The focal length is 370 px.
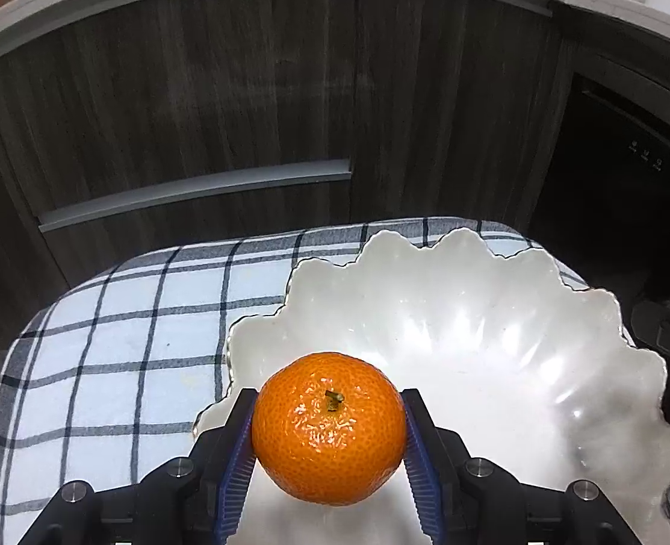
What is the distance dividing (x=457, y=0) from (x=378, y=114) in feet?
0.789

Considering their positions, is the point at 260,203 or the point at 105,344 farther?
the point at 260,203

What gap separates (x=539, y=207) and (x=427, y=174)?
10.53 inches

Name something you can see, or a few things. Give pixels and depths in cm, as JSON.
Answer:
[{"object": "mandarin", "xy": [328, 427], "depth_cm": 8.5}, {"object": "scalloped white bowl", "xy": [483, 328], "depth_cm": 26.6}]

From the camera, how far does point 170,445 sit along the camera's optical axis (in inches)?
8.12

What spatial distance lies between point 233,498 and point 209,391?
0.185 m

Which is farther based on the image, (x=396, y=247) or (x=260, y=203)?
(x=260, y=203)

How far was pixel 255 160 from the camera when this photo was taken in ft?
1.882

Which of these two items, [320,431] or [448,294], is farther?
[448,294]

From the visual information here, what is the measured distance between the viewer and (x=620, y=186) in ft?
1.528

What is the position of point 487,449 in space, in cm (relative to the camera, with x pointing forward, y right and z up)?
(20.5, 10.0, -11.2)

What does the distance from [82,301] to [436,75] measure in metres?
0.583

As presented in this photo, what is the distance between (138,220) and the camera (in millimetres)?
581

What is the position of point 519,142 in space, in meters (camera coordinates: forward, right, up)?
(0.641, 0.365, 0.265)

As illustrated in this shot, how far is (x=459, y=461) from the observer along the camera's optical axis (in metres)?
0.072

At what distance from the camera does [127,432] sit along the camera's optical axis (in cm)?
20.9

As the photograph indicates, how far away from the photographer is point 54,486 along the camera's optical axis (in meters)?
0.167

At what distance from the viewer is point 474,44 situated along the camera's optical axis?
494 millimetres
